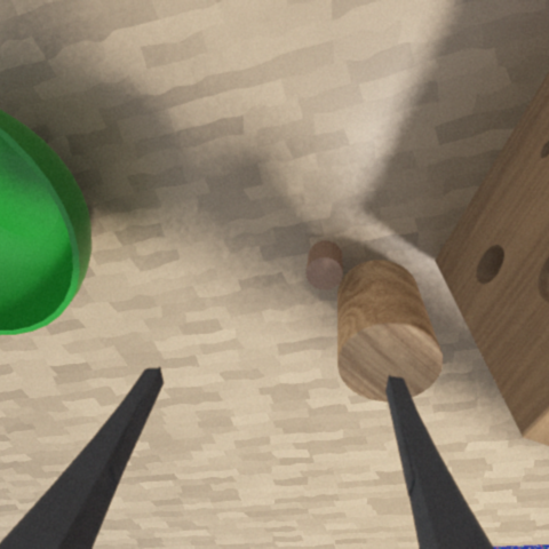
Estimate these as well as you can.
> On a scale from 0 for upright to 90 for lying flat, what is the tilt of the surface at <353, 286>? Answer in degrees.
0
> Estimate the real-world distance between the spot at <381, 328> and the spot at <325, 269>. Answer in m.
0.047
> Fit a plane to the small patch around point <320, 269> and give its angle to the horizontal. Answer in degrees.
0
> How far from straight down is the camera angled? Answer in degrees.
30
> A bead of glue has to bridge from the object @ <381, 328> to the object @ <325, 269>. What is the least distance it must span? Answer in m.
0.007
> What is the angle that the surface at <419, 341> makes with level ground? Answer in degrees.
0
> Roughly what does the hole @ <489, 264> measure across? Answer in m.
0.017
